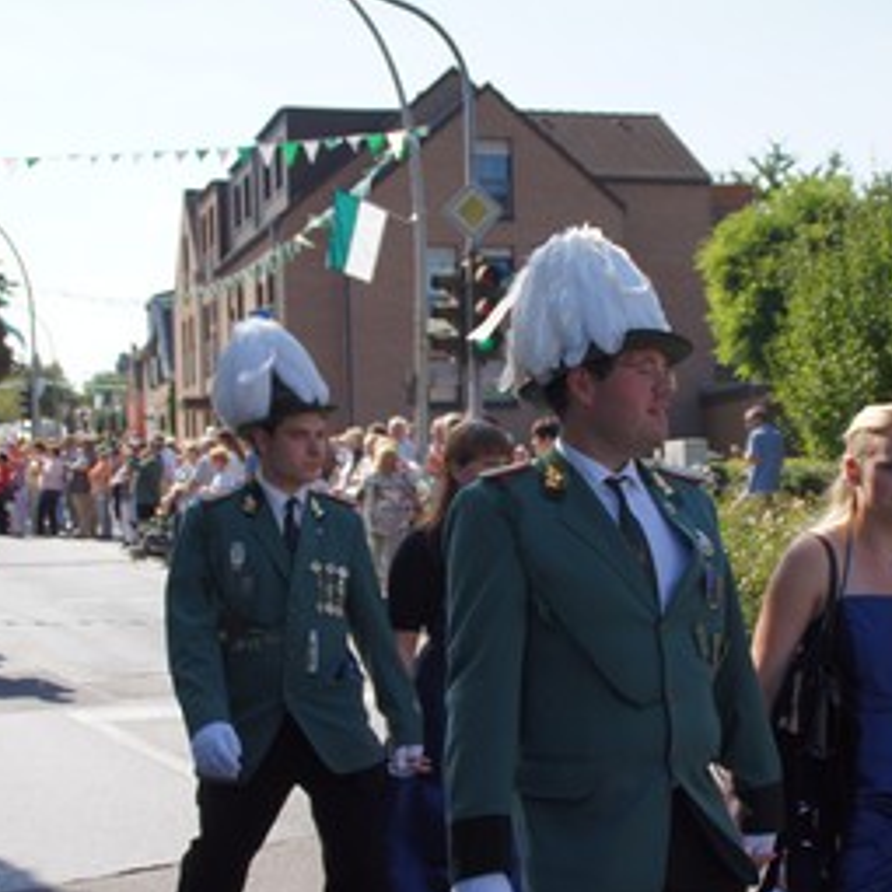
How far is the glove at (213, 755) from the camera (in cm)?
508.0
